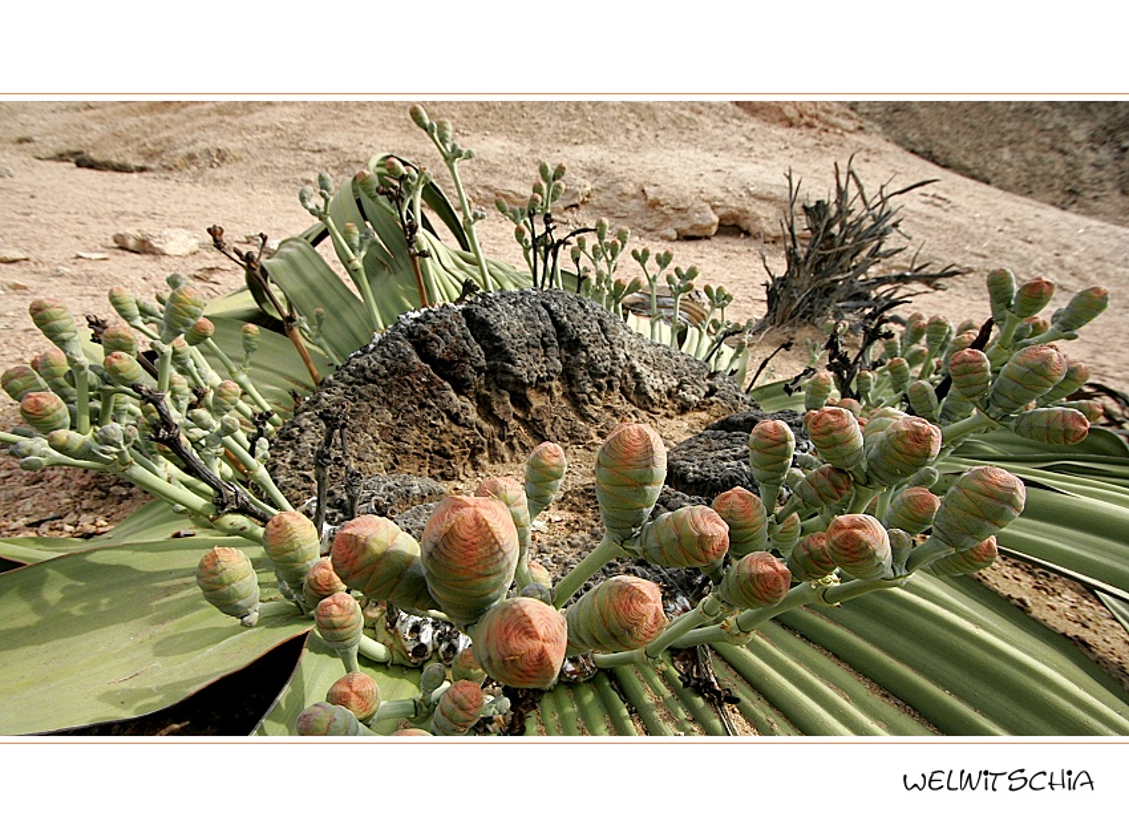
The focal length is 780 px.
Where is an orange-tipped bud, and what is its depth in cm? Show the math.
Pixel: (469, 556)
Opposite edges: (462, 625), (474, 497)
Apparent size = sqrt((474 - 462)^2 + (625 - 497)^2) = 129 px
Physical size: about 4.7 cm
Depth = focal length * physical size / apparent size = 780 * 4.7 / 129 = 28.4 cm
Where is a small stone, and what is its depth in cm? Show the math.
Pixel: (158, 242)
Opposite edges: (114, 241), (199, 243)
Apparent size = sqrt((199 - 114)^2 + (243 - 241)^2) = 85 px
Physical size: about 16.8 cm
Depth = focal length * physical size / apparent size = 780 * 16.8 / 85 = 154.2 cm
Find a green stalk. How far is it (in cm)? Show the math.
Pixel: (468, 219)
Opposite edges: (437, 140), (489, 291)
Apparent size = sqrt((489 - 437)^2 + (291 - 140)^2) = 160 px
Physical size: about 17.0 cm
Depth = focal length * physical size / apparent size = 780 * 17.0 / 160 = 82.9 cm
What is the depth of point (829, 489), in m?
0.40
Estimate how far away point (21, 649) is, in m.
0.49
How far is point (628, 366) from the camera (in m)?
0.74
